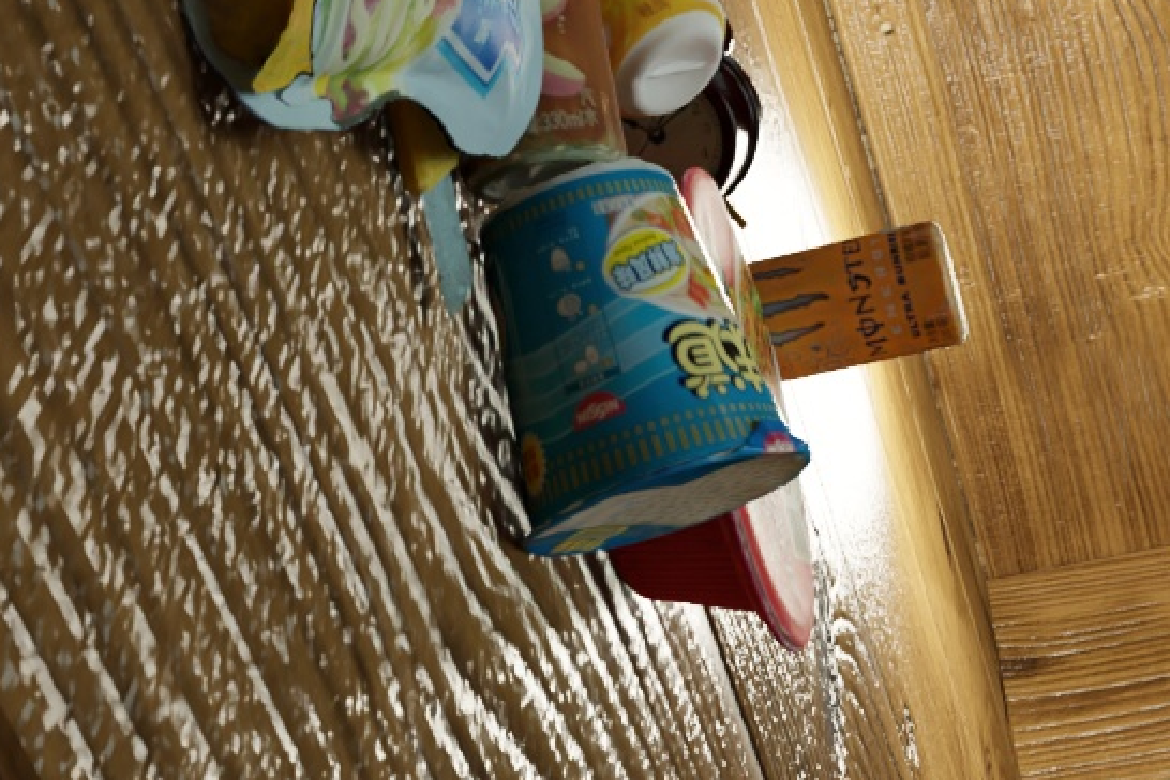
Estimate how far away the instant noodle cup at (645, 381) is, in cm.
65.5
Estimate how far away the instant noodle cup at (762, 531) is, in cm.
78.5
